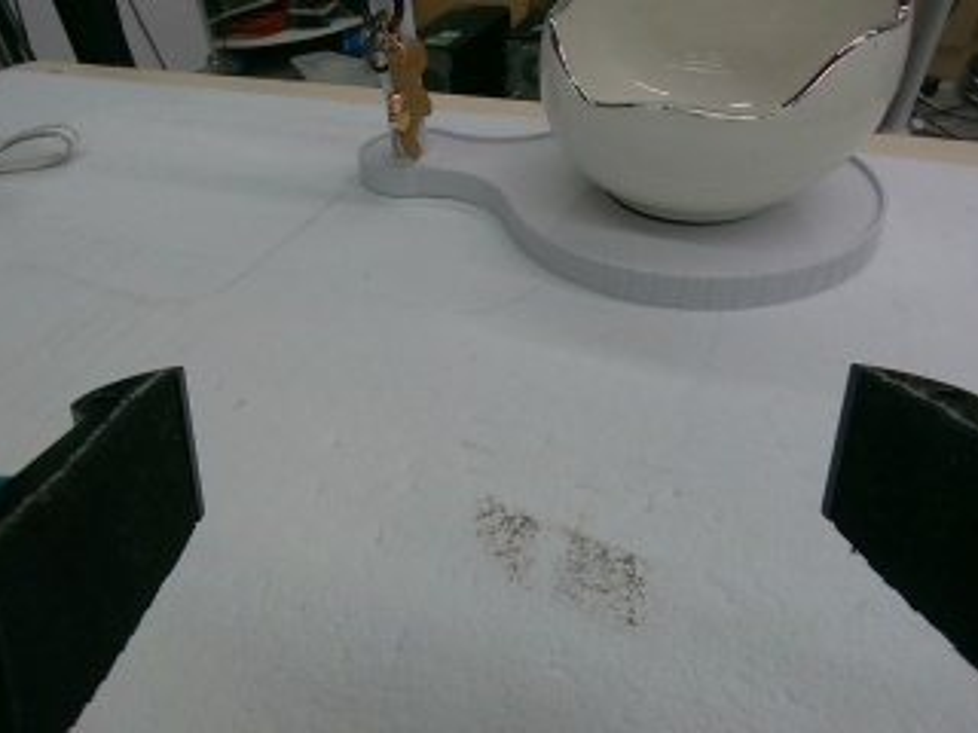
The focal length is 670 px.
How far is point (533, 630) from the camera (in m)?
0.17
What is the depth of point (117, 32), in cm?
128.7
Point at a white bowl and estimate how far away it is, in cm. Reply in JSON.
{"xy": [686, 68], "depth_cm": 31.3}
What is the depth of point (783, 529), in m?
0.18
